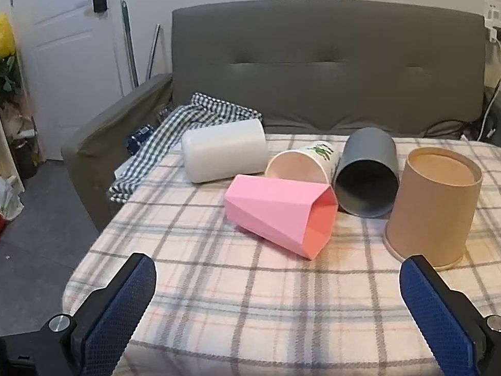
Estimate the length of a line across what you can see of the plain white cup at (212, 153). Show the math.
Physical size ≈ 10.3 cm
Opposite edges: (182, 159), (267, 143)
Apparent size = sqrt((267 - 182)^2 + (159 - 143)^2) = 86 px
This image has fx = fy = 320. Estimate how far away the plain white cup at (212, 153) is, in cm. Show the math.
Distance = focal length * physical size / apparent size = 320 * 10.3 / 86 = 38.3 cm
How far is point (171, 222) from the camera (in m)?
0.33
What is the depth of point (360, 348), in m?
0.19
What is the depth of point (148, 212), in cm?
34.2
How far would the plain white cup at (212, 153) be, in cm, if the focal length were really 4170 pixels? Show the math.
Distance = focal length * physical size / apparent size = 4170 * 10.3 / 86 = 499.4 cm
